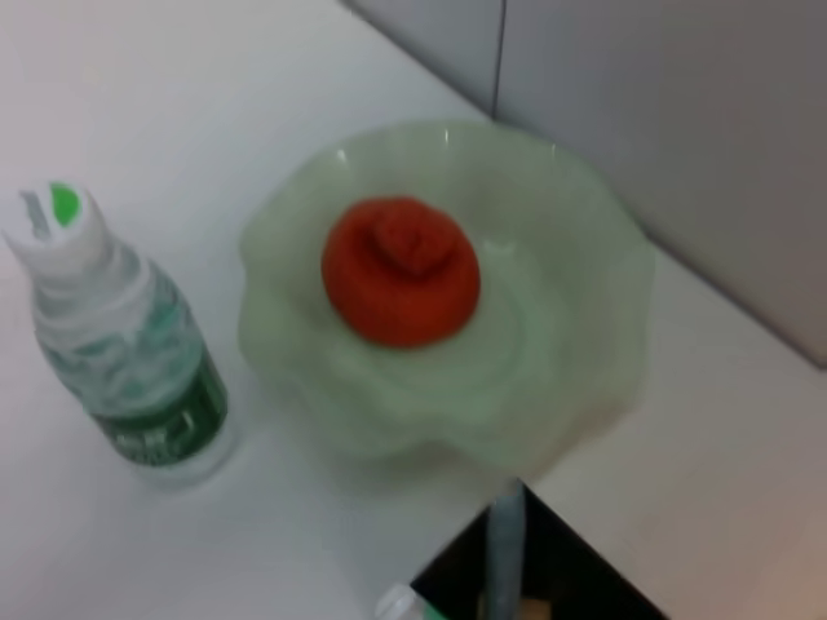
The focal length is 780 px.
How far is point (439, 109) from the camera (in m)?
0.561
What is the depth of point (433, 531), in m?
0.396
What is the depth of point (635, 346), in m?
0.402
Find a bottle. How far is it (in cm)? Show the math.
Position in the image: (123, 341)
Edge pixels: (51, 365), (178, 289)
Apparent span = sqrt((178 - 51)^2 + (365 - 289)^2) = 148 px
True span: about 5.8 cm
Depth = focal length * true span / apparent span = 780 * 5.8 / 148 = 30.6 cm
